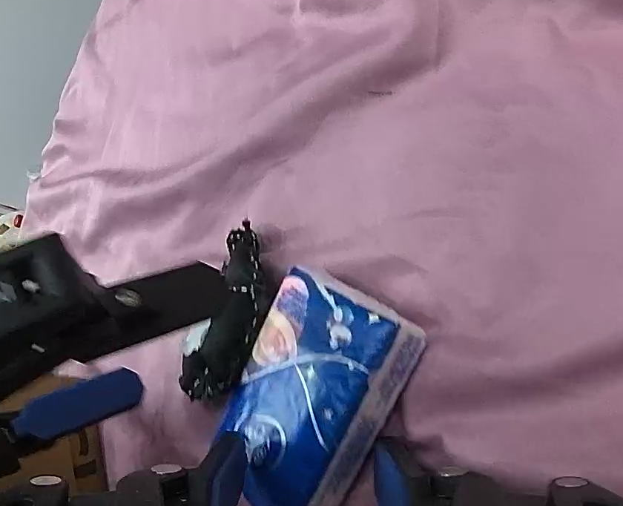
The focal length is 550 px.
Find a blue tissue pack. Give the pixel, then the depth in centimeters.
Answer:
(321, 392), 14.0 centimeters

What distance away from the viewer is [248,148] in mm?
226

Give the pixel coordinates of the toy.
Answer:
[228,329]

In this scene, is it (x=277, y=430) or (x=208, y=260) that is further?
(x=208, y=260)

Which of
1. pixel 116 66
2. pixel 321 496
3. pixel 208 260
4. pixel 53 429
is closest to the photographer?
pixel 321 496

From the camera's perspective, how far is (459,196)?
0.513 feet

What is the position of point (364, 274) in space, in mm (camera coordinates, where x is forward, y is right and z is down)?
(172, 16, 6)

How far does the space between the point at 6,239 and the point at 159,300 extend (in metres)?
1.436

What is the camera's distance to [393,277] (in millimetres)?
164

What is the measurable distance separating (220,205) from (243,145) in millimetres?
28

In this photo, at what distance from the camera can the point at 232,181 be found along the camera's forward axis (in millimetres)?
233

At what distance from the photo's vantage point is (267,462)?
0.135 meters

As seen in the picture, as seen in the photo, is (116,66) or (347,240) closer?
(347,240)

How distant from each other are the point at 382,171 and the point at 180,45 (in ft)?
0.594

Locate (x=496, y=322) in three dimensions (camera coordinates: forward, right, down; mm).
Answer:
(137, 48, 17)

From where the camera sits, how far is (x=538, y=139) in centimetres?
14.3

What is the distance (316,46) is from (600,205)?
13.5cm

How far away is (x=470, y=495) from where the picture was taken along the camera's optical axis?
3.27 inches

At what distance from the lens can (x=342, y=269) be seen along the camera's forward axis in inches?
7.06
